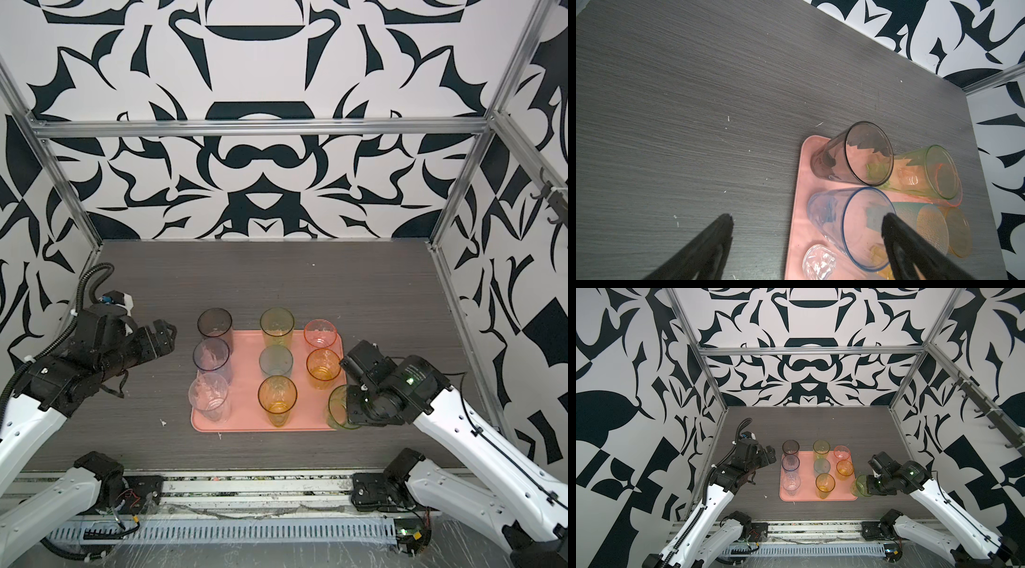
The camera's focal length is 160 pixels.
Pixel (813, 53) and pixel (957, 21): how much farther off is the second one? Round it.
0.08 meters

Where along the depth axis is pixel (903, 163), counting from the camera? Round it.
0.29 meters

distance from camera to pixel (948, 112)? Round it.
0.59 meters

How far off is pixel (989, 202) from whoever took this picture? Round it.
0.54 meters

